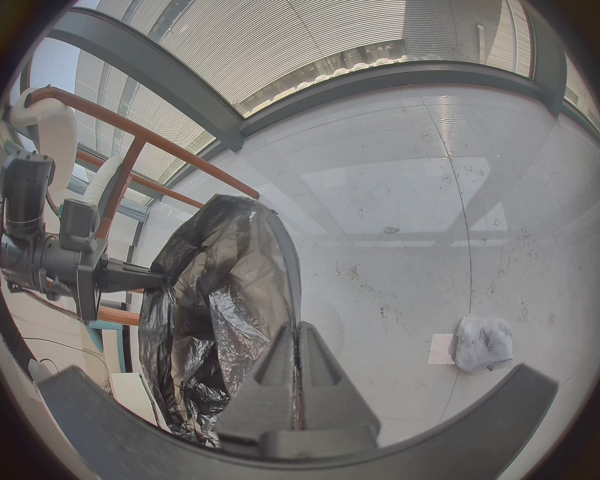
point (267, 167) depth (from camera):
553 mm
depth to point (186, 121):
654 mm
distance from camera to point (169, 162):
1052 mm
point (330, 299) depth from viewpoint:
328 mm
